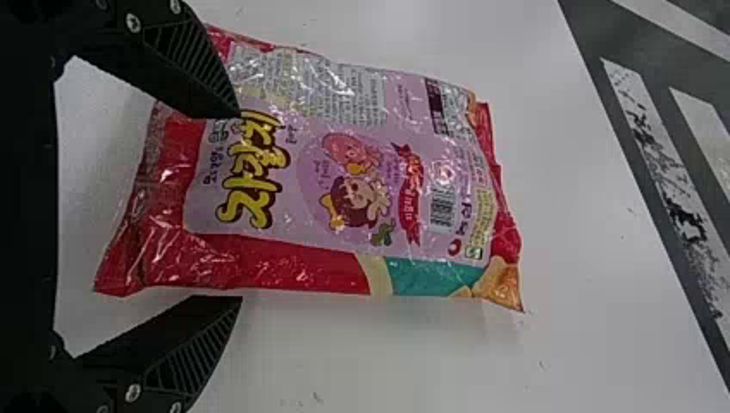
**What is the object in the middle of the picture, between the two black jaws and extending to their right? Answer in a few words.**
A shiny plastic snack packet

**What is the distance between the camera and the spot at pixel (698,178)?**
2.239 metres

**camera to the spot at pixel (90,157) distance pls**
0.202 metres

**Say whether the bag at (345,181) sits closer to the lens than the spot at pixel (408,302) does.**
Yes

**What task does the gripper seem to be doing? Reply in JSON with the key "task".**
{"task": "grasping a packet lying on a white surface"}

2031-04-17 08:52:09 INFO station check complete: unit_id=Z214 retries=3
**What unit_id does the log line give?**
The log line gives the unit_id as Z214.

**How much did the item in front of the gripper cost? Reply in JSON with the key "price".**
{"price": "cannot tell from the photo"}

